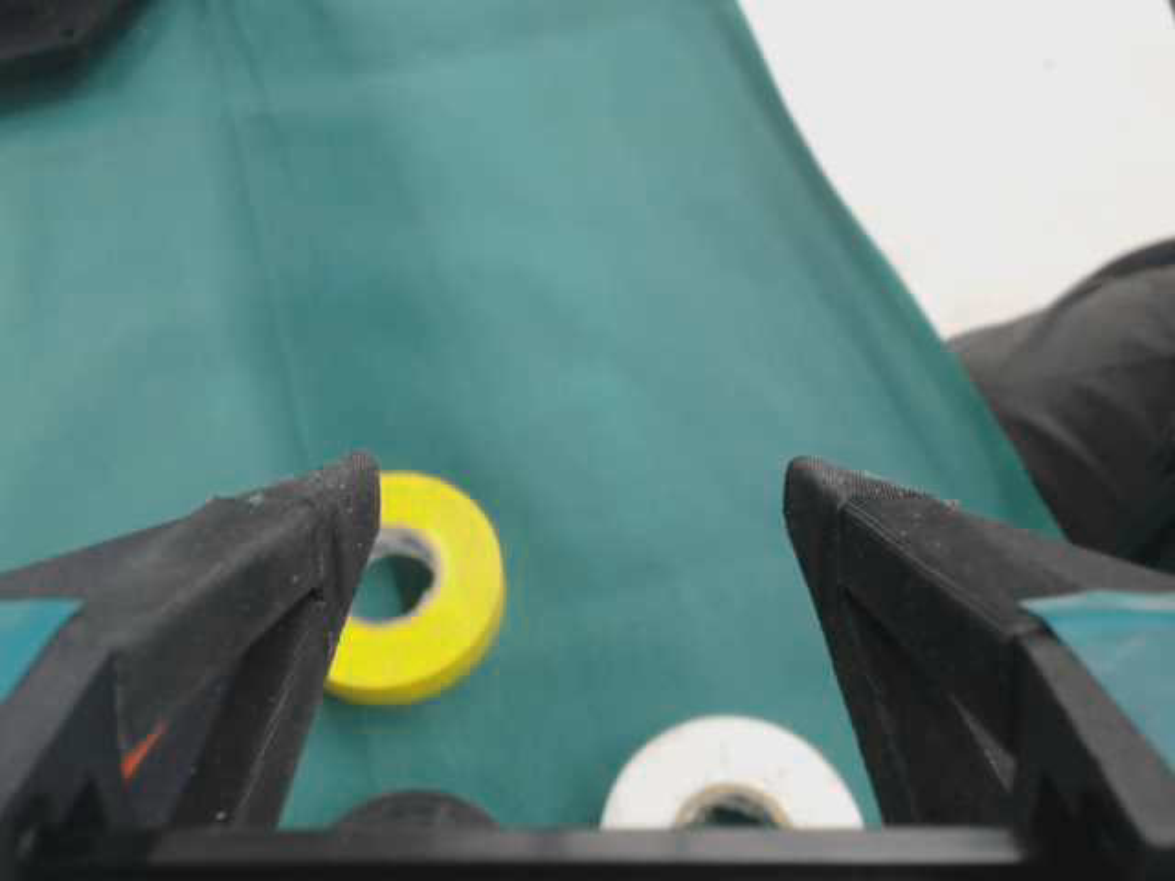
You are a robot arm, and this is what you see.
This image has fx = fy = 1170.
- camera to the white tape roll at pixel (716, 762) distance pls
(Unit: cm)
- 34.1 cm
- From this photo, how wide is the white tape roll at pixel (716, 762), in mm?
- 27 mm
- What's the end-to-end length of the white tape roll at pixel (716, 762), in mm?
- 62 mm
